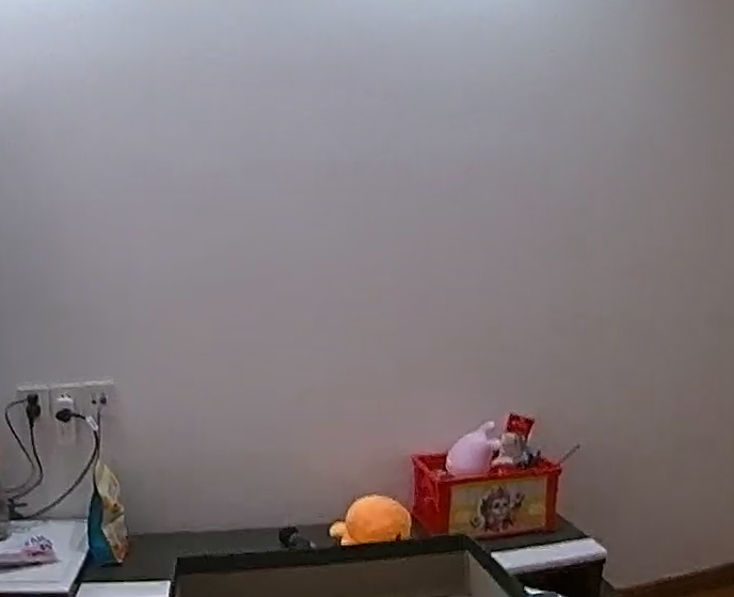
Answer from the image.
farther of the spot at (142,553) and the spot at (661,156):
the spot at (661,156)
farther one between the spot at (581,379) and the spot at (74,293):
the spot at (581,379)
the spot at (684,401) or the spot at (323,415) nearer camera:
the spot at (323,415)
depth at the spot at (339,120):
5.3 feet
